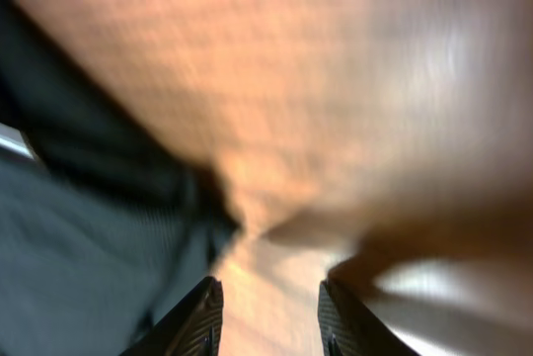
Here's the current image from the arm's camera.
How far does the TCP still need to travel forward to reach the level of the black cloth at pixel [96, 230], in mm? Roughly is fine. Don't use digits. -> Fifty-nine millimetres
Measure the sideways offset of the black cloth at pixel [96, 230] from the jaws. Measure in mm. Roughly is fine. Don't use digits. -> Eighty-six millimetres left
